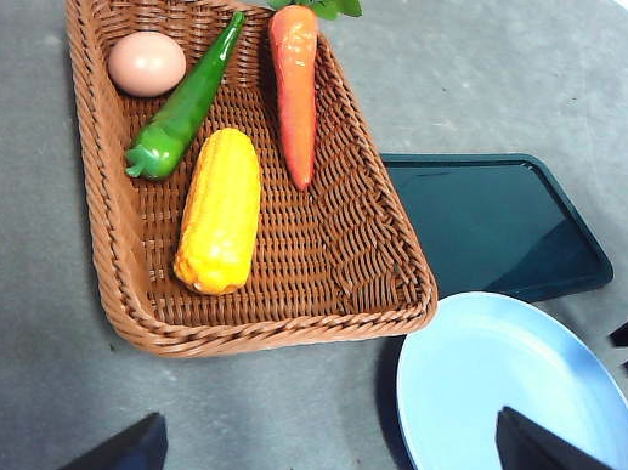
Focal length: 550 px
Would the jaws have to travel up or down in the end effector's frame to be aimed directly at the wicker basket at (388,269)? down
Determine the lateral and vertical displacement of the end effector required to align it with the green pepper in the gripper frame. 107 mm left, then 54 mm up
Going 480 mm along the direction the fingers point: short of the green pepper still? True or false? false
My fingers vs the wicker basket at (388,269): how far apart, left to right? 36 mm right
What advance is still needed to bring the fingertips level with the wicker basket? roughly 249 mm
